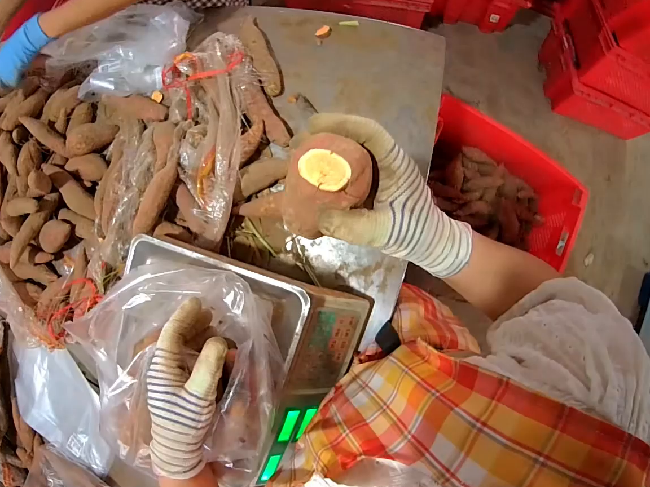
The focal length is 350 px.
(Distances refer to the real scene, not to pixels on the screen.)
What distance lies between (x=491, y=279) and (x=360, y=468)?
7.52 inches

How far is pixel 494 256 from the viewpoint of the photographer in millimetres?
282

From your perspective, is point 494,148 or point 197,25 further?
point 494,148

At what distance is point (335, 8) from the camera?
106.6 centimetres

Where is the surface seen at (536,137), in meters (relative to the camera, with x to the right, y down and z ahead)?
(0.951, -0.456, 1.273)

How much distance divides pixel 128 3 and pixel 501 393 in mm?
611

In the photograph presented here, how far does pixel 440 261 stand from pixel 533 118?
1.42 metres

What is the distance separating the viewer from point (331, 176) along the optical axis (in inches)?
8.08

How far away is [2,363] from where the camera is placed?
548 mm

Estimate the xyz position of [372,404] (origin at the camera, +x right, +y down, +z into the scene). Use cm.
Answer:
(4.4, 13.5, 27.0)

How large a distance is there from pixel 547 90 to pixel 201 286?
157.1cm

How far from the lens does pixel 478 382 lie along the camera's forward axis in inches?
7.76

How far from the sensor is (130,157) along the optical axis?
1.614ft

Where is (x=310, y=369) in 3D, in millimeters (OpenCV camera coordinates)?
(-16, 163, 427)

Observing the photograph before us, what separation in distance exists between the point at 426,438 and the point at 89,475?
0.72 meters

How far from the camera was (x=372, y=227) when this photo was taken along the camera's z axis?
9.06 inches

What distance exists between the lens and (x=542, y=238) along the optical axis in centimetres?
104.6

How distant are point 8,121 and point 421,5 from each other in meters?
1.28

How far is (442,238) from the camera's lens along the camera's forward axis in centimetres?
26.8
